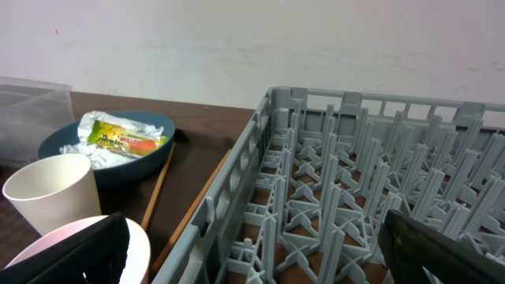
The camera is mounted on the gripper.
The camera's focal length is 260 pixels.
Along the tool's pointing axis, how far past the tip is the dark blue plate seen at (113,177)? 22.2 centimetres
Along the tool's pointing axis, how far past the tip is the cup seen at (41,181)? 15.9 centimetres
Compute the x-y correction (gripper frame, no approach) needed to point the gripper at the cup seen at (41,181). 22.8 centimetres left, then 8.4 centimetres down
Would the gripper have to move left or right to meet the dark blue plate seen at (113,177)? left
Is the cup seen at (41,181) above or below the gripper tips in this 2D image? above
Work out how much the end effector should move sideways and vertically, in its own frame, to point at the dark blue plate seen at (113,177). 18.8 centimetres left, then 11.8 centimetres down
